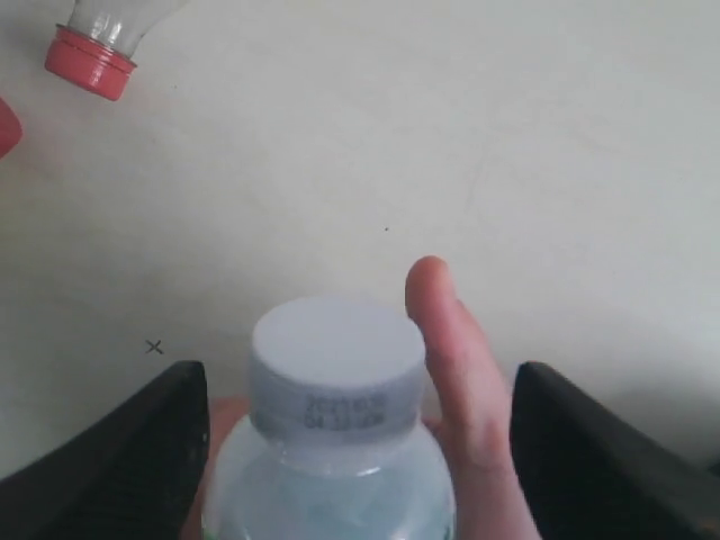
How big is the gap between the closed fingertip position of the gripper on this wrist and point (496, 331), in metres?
0.17

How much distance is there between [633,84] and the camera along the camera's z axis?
0.868 ft

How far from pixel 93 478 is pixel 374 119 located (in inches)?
8.52

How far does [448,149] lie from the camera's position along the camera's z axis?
0.873 feet

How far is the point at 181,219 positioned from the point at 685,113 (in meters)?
0.25

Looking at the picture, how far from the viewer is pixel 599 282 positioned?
0.27 metres

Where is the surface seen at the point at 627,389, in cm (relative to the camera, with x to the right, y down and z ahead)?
(13.3, 7.0, 27.6)

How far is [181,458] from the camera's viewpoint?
104mm

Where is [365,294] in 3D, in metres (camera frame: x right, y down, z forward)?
(0.003, 0.023, 0.271)

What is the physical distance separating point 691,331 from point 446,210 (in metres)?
0.13

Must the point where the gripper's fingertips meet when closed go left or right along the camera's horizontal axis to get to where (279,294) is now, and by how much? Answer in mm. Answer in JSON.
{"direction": "left", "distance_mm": 40}

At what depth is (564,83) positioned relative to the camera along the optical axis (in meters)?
0.26

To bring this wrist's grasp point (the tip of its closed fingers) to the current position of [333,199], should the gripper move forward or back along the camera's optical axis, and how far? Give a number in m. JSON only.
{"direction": "forward", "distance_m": 0.148}

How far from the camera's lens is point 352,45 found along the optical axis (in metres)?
0.26

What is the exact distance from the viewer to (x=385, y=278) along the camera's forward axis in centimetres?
27.1

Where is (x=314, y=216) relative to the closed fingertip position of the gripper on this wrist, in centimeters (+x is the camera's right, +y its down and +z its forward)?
(-2.3, -4.9, 14.8)

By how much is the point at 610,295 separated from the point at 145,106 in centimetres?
24.1

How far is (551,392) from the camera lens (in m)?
0.10

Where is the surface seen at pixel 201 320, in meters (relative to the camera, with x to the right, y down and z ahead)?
(-0.076, 0.035, 0.272)

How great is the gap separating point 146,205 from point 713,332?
282 millimetres

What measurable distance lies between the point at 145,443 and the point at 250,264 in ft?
0.60

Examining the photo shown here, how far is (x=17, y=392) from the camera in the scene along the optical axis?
27.4 centimetres
